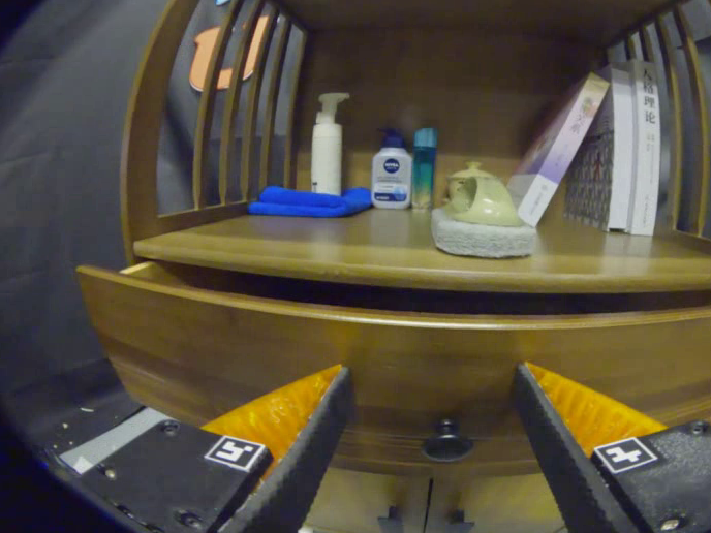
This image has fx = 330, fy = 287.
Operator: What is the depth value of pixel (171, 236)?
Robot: 281 mm.
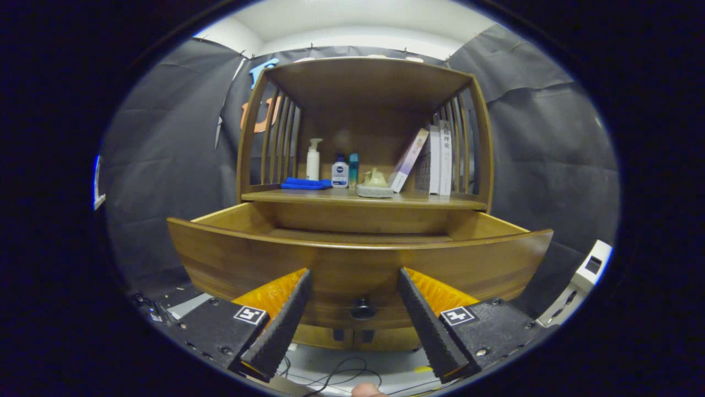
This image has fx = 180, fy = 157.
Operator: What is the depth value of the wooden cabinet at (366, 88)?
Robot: 438 mm.
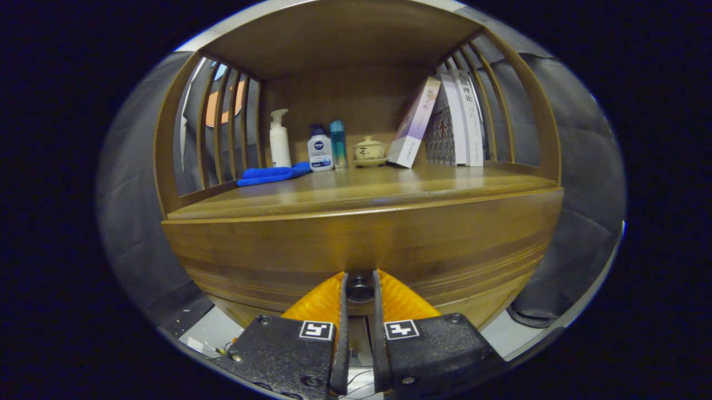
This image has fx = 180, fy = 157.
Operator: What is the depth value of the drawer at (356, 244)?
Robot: 135 mm.
